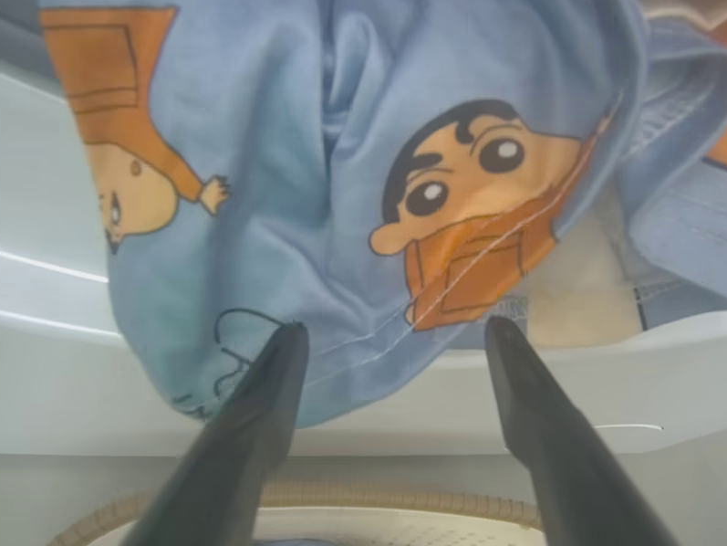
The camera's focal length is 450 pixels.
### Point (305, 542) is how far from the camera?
28.5 cm or so.

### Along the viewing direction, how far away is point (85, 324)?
It's 14.9 cm away.

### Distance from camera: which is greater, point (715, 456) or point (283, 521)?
Point (715, 456), by depth.

